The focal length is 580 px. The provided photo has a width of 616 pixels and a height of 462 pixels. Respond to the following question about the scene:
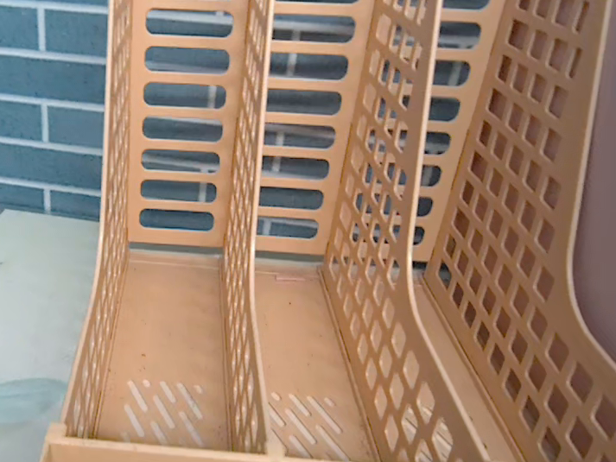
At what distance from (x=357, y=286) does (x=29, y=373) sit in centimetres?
22.0

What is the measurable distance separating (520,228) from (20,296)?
13.23 inches

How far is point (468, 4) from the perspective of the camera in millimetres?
420

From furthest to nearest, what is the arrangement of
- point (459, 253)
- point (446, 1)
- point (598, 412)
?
point (459, 253) → point (446, 1) → point (598, 412)

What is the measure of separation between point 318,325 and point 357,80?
0.162m

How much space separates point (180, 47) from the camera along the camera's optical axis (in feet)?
1.269

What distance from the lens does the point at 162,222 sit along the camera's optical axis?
1.559 feet

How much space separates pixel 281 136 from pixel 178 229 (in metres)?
0.108

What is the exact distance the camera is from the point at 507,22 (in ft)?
1.321

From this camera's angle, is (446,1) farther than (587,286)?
Yes

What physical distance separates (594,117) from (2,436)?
348 mm

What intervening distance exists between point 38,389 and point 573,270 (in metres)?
0.303

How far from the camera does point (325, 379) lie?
0.391 metres

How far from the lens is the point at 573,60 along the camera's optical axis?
1.137ft

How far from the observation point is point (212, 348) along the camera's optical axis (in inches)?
15.62

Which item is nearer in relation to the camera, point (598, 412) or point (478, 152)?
point (598, 412)

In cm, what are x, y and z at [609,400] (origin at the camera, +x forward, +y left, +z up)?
(30.8, -12.2, -6.7)

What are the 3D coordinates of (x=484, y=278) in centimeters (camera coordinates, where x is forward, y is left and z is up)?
(42.0, -10.2, -2.7)

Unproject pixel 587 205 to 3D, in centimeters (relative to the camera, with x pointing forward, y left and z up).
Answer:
(33.6, -12.7, 1.3)

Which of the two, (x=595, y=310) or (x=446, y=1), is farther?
(x=446, y=1)

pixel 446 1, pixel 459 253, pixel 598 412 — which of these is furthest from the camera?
pixel 459 253

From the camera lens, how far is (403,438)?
1.031ft

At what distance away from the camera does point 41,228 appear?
19.21 inches
